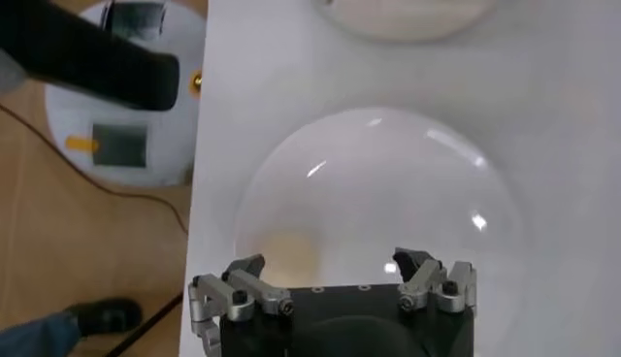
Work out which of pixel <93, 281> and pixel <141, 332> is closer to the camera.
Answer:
Pixel <141, 332>.
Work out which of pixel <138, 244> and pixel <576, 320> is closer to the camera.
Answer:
Pixel <576, 320>.
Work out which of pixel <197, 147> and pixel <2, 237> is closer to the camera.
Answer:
Pixel <197, 147>.
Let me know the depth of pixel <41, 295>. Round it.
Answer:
1.13 m.
